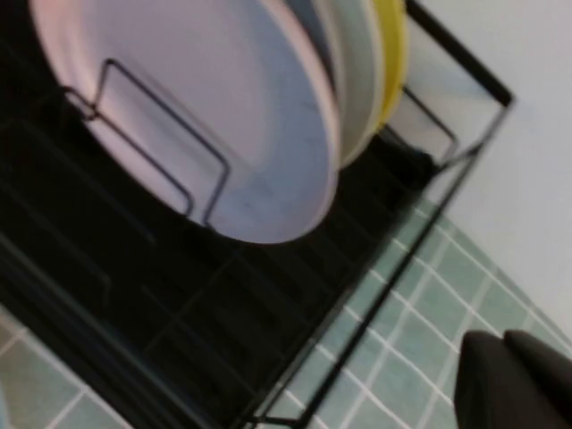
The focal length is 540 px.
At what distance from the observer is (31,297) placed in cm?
32.5

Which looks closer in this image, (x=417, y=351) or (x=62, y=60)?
(x=62, y=60)

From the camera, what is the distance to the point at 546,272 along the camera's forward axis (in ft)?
1.622

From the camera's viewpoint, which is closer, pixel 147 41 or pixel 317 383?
pixel 147 41

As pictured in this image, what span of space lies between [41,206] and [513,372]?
0.323 metres

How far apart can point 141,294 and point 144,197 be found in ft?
0.228

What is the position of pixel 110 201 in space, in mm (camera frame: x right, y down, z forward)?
(-115, -13, 370)

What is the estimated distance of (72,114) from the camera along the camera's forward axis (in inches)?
15.00

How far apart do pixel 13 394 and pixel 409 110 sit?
0.372m

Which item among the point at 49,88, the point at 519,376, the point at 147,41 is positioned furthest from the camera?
the point at 49,88

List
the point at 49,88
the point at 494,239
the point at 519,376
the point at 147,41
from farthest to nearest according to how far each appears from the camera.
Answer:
the point at 494,239, the point at 49,88, the point at 147,41, the point at 519,376

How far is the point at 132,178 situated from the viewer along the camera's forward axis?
38.3 centimetres

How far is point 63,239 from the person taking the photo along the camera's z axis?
13.75 inches

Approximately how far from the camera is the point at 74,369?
0.333 m

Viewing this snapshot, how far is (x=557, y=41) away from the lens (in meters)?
0.361

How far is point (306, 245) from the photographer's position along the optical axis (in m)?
0.428

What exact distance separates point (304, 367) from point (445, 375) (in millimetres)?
133

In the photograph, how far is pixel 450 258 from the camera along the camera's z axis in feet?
1.679

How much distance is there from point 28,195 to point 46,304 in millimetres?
74

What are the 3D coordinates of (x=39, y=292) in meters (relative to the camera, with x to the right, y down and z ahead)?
(-0.142, 0.043, 0.323)

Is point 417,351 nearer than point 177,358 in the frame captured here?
No

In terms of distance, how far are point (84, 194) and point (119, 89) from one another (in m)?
0.078

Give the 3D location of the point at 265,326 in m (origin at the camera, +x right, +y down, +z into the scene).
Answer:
(-0.009, 0.076, 0.387)
